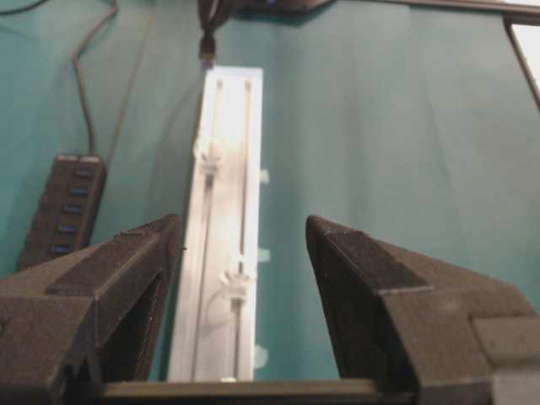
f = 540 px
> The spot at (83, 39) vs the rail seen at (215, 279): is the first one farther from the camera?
yep
